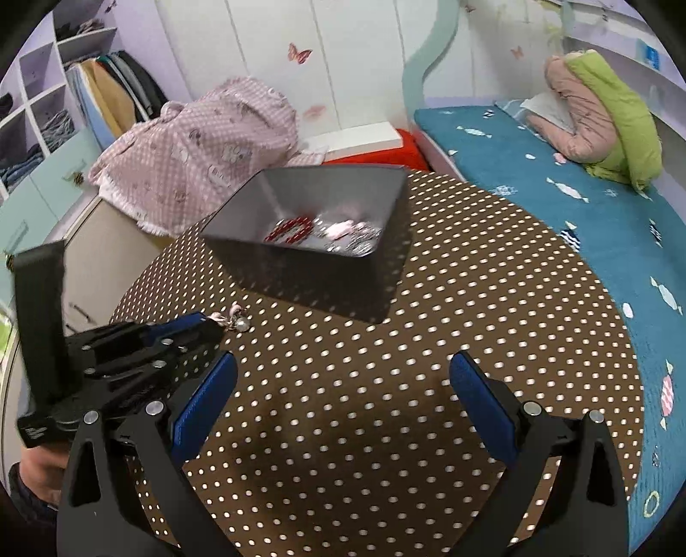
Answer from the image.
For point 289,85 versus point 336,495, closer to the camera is point 336,495.
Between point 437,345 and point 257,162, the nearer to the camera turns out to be point 437,345.
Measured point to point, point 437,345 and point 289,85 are 1.426m apart.
